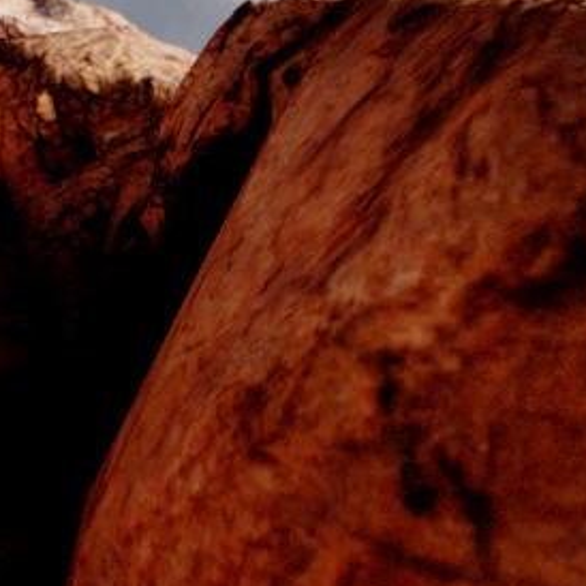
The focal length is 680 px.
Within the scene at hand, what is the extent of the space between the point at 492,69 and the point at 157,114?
15801mm

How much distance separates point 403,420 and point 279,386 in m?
1.06

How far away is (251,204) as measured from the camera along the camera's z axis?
800 centimetres

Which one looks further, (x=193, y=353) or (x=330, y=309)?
(x=193, y=353)

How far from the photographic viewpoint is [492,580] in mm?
3584

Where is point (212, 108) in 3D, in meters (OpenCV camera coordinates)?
(-1.49, -3.43, 12.56)

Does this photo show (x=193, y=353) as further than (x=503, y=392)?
Yes

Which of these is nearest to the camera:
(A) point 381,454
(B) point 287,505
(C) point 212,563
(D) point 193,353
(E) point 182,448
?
(A) point 381,454

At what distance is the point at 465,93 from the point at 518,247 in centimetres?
137

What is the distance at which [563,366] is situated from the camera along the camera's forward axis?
345 cm

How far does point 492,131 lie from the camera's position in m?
4.02

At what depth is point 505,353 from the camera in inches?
143

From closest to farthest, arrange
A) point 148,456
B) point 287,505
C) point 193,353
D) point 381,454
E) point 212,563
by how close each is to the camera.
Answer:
1. point 381,454
2. point 287,505
3. point 212,563
4. point 148,456
5. point 193,353

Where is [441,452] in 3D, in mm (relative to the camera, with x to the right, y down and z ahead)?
(817, 877, 3824)

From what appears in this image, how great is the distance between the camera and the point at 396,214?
4420mm

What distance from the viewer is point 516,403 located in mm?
3582

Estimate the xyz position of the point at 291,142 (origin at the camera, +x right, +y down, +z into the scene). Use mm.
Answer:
(-21, -1763, 7961)

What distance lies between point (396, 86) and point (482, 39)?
0.95m

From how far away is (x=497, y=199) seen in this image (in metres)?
3.89

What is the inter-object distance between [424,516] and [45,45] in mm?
22196

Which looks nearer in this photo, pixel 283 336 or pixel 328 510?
pixel 328 510

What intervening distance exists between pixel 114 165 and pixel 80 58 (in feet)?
17.6

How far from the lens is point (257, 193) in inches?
316
